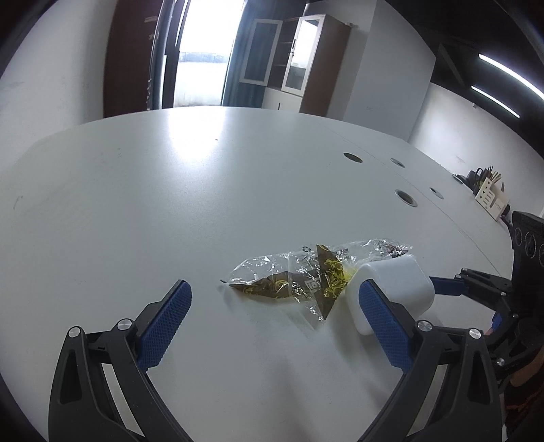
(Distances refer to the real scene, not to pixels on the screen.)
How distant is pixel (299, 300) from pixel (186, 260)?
~0.11 meters
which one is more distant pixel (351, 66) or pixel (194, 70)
pixel (194, 70)
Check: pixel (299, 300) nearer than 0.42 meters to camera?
yep
